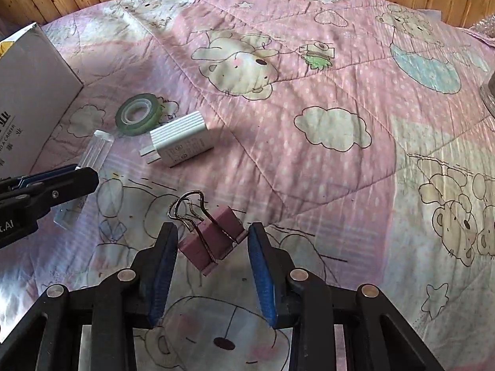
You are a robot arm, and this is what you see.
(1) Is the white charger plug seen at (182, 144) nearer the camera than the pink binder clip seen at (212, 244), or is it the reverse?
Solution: pink binder clip
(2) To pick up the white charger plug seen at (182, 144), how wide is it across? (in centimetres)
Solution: 3.2
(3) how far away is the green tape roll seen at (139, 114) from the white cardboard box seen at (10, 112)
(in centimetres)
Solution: 15.4
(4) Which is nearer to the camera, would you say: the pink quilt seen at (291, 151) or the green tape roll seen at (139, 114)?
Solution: pink quilt
